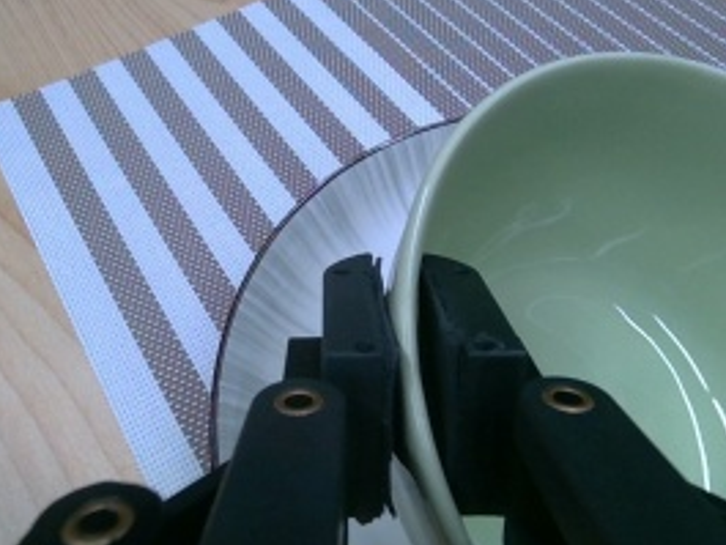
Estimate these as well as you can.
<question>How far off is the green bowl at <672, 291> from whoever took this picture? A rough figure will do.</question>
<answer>7 inches</answer>
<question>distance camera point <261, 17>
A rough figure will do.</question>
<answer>10 inches</answer>
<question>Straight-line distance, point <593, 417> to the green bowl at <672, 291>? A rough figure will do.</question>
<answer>5 inches</answer>
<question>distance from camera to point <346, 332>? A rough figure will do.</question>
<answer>3 inches</answer>
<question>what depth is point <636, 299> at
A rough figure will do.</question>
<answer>7 inches</answer>
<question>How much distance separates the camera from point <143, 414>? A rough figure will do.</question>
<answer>7 inches</answer>
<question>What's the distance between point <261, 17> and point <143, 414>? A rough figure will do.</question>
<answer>7 inches</answer>
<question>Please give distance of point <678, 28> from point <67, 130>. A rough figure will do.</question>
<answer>10 inches</answer>
